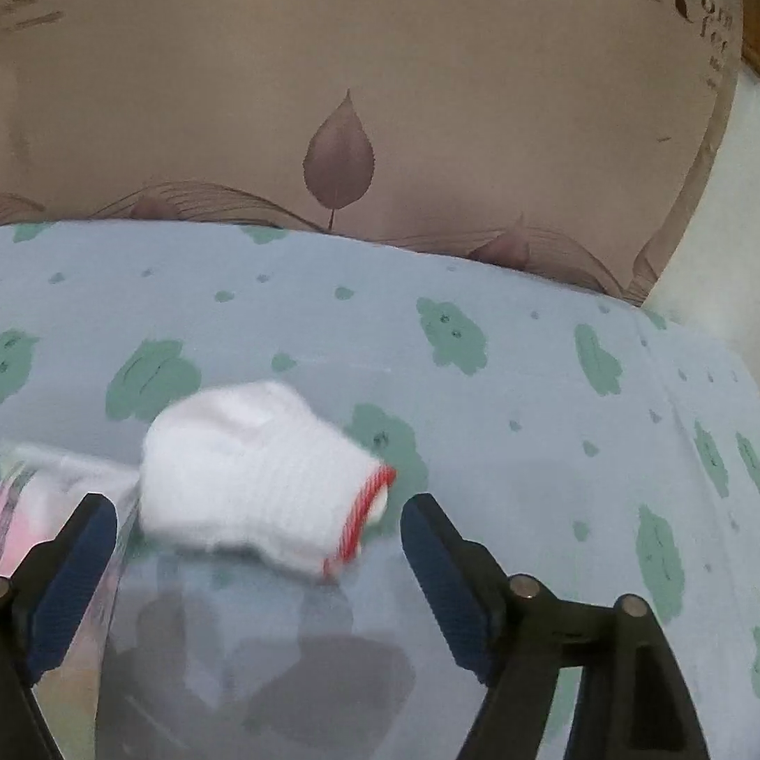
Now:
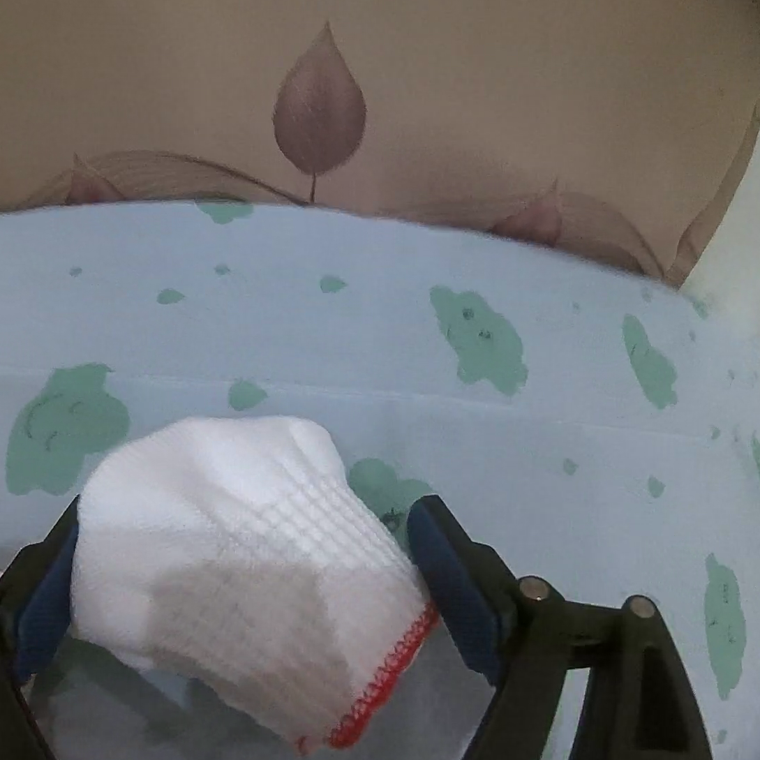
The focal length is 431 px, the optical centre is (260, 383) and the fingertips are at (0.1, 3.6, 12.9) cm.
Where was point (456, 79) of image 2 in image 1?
[445, 139]
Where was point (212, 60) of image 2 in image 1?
[259, 116]
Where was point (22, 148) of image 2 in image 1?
[97, 169]
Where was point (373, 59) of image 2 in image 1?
[382, 122]
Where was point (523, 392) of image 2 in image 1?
[482, 374]
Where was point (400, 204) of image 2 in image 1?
[399, 235]
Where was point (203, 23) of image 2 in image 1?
[254, 86]
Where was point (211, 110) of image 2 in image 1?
[256, 155]
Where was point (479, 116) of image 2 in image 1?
[462, 168]
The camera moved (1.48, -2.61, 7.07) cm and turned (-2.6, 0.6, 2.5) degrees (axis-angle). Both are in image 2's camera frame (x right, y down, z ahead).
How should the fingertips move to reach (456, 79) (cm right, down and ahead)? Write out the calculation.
In image 1: (445, 139)
Lens distortion: too large to triangulate
Depth by eye ≈ 16.8 cm
Right of the camera ≈ 10.4 cm
Down from the camera ≈ -16.1 cm
From the fingertips = (right, down, depth) − fingertips = (10.4, -16.1, 16.8) − (0.1, 3.6, 12.9) = (10.3, -19.7, 3.9) cm
Between the fingers? no
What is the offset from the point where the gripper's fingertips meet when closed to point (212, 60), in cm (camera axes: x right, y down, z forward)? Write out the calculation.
In image 1: (259, 116)
Lens distortion: too large to triangulate
Depth by eye ≈ 18.5 cm
Right of the camera ≈ -2.6 cm
Down from the camera ≈ -17.6 cm
From the fingertips = (right, down, depth) − fingertips = (-2.6, -17.6, 18.5) − (0.1, 3.6, 12.9) = (-2.7, -21.2, 5.6) cm
Between the fingers? no
